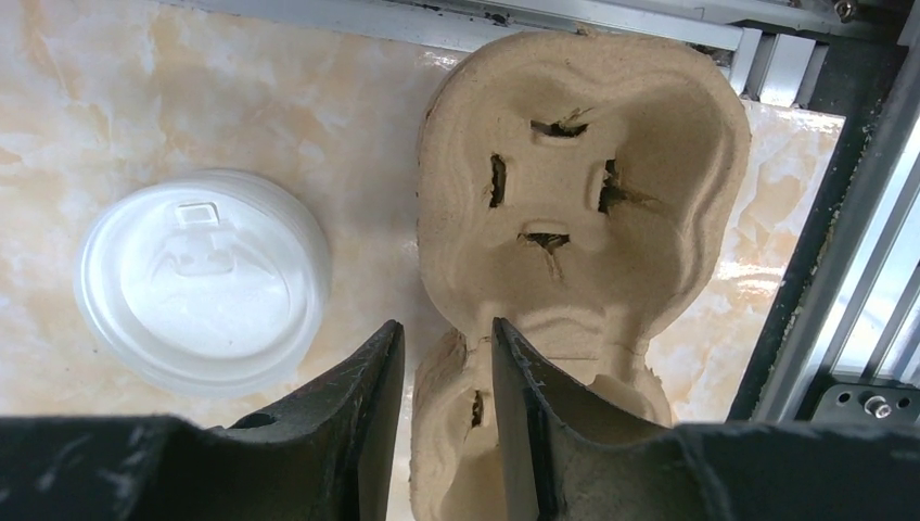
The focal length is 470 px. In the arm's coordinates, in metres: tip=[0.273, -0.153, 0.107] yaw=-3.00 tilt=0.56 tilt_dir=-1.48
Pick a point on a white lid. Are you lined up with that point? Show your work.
White lid: pixel (202, 281)
Going straight down, the gripper lands at: (447, 310)
Gap right in the picture ~ -0.101 m
Gap up in the picture ~ -0.003 m
Picture right, in the arm's axes = (cos(yaw), sin(yaw)) = (cos(-3.00), sin(-3.00)) = (-0.990, -0.141)
Picture up, in the arm's axes = (-sin(yaw), cos(yaw)) = (0.141, -0.990)
Move = gap right * picture right + gap up * picture up = -0.101 * (-0.990, -0.141) + (-0.003) * (0.141, -0.990) = (0.100, 0.017) m
New position = tip + move = (0.273, -0.153) + (0.100, 0.017) = (0.373, -0.136) m
Distance to move = sqrt(0.100**2 + 0.017**2) = 0.101 m
Lined up (within 0.02 m)? 0.101 >= 0.02, so no
